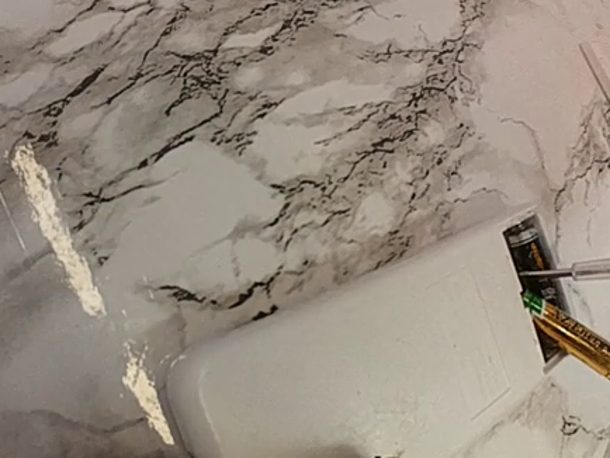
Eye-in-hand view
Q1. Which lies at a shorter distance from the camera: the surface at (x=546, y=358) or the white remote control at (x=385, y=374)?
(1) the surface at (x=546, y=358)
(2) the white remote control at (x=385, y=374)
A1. (2) the white remote control at (x=385, y=374)

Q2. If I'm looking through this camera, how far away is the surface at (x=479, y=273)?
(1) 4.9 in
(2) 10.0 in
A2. (1) 4.9 in

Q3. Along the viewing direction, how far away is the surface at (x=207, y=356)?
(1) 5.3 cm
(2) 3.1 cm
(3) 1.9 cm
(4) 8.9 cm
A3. (4) 8.9 cm

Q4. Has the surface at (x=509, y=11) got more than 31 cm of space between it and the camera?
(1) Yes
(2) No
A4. (2) No

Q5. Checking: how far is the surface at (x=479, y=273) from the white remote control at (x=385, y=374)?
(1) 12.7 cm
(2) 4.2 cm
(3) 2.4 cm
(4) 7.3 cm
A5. (2) 4.2 cm

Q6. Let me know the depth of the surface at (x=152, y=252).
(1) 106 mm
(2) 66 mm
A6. (1) 106 mm

